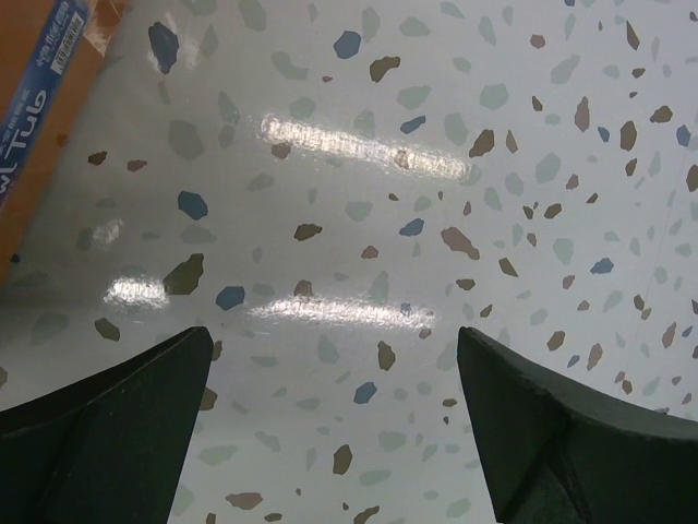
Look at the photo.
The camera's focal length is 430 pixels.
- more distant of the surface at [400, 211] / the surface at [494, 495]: the surface at [400, 211]
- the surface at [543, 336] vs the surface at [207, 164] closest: the surface at [207, 164]
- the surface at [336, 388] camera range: 25.3 centimetres
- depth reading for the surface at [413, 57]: 22.9 centimetres
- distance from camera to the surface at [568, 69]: 25.7 centimetres
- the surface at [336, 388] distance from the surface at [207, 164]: 14.4 centimetres
